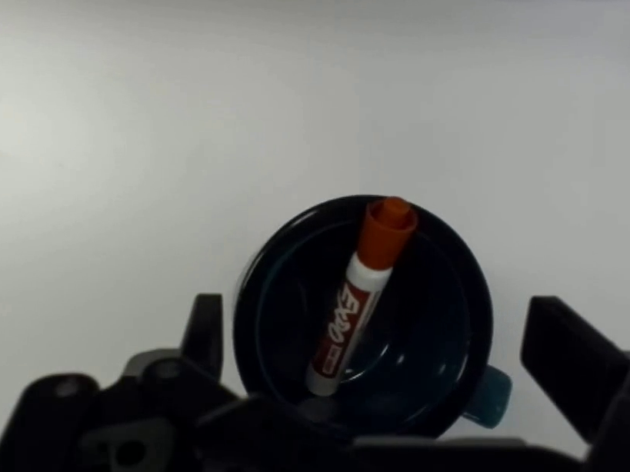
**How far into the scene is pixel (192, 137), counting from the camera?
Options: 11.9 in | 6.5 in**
11.9 in

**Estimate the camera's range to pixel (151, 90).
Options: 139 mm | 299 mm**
299 mm

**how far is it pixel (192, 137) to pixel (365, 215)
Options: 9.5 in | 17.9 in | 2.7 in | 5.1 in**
5.1 in

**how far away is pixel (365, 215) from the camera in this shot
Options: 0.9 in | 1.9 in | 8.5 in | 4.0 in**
8.5 in

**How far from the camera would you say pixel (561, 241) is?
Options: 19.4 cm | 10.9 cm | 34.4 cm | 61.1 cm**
34.4 cm

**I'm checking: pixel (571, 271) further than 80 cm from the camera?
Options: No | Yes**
No

